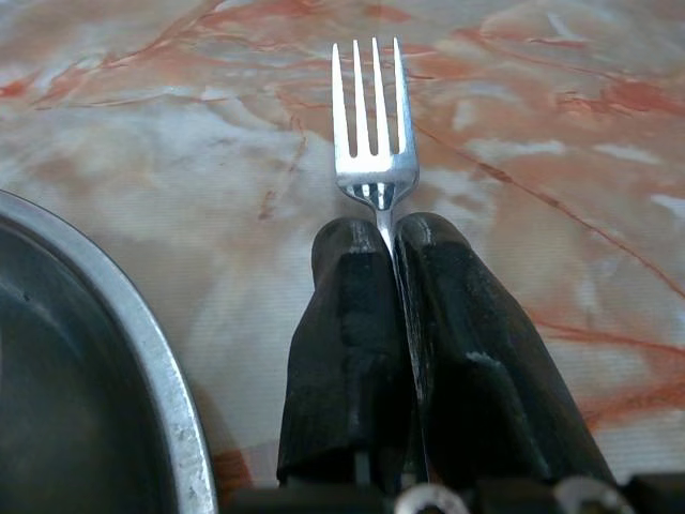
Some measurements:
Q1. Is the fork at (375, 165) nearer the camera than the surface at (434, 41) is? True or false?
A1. true

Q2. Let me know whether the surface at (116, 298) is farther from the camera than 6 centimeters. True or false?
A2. true

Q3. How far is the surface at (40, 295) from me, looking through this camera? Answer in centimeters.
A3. 9.4 centimeters

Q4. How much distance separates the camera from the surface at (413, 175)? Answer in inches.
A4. 5.2 inches

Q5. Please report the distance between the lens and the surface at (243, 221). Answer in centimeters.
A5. 13.7 centimeters

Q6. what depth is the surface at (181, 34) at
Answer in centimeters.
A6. 21.6 centimeters

